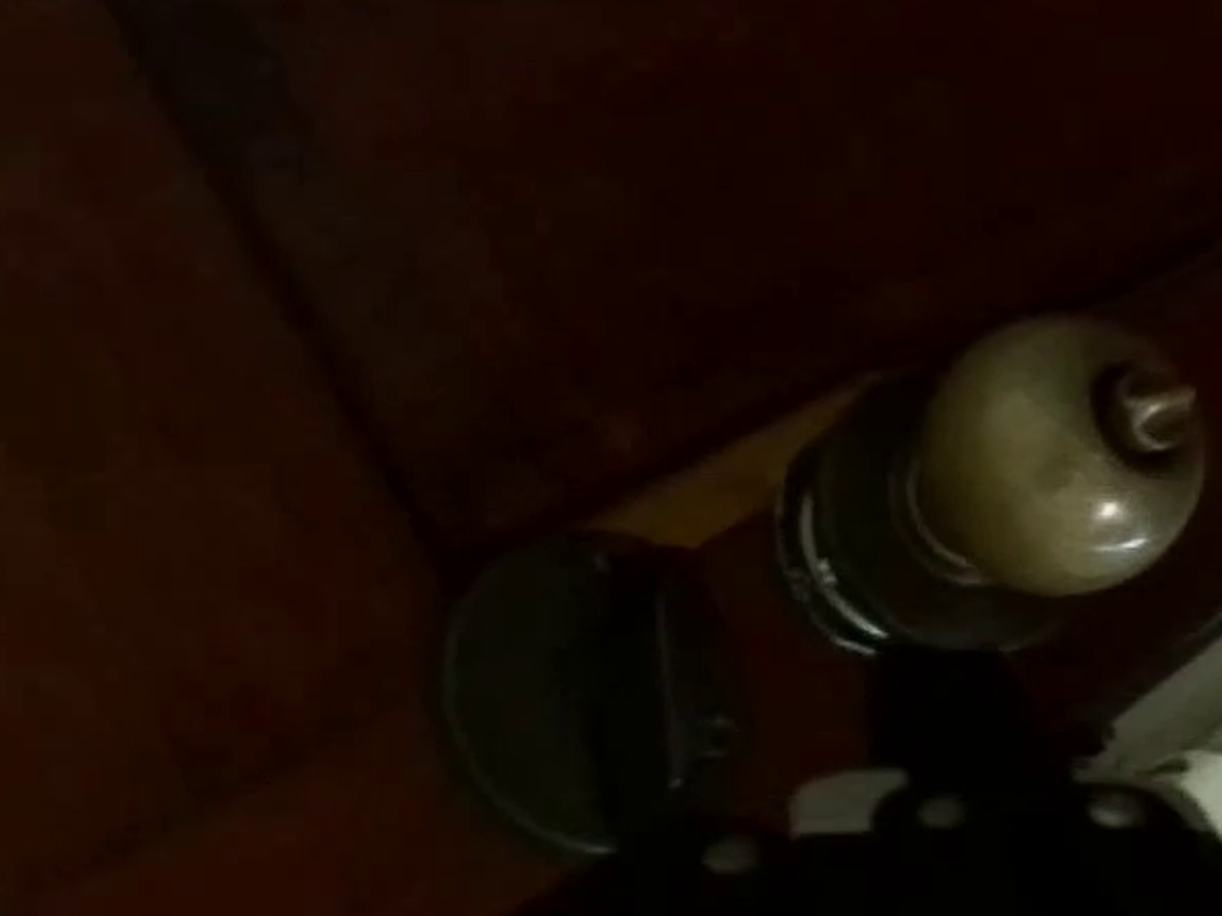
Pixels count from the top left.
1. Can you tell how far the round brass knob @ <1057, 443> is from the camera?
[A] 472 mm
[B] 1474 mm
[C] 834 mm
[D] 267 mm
D
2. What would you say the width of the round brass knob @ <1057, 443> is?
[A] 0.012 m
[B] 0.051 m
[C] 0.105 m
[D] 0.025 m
B
